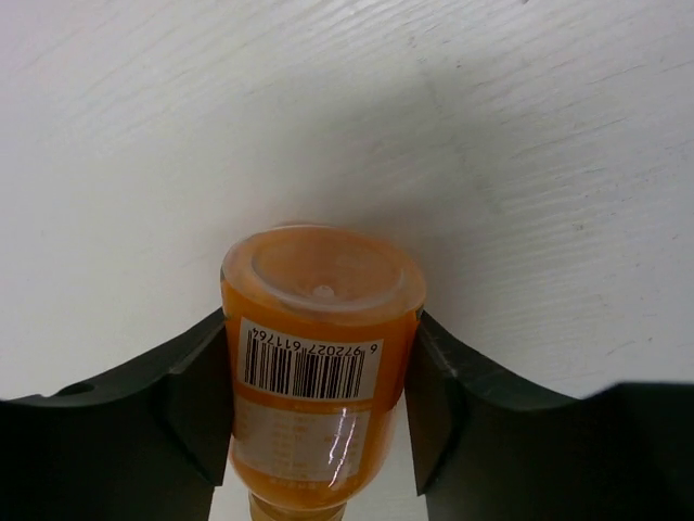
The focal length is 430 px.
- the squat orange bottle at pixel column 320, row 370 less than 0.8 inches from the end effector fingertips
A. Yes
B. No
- B.
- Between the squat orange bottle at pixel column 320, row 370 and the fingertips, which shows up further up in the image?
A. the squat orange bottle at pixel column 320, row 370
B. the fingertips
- B.
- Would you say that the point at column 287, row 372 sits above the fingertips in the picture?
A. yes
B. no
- B.
